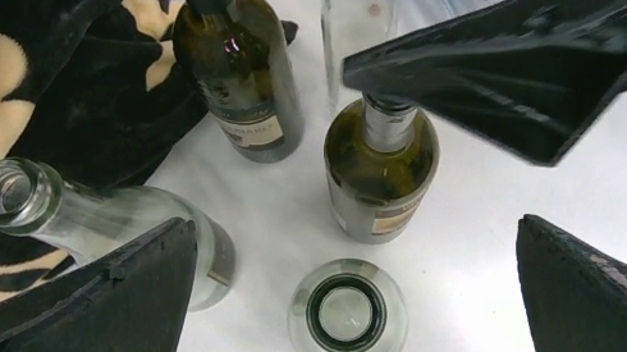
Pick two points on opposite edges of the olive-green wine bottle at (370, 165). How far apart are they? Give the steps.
Real span ≈ 6.9 cm
Edges: (326, 143), (424, 193)
Span in pixels = sqrt((424 - 326)^2 + (193 - 143)^2) = 110 px
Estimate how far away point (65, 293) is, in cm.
9.2
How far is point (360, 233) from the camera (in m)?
0.45
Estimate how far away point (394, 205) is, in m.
0.35
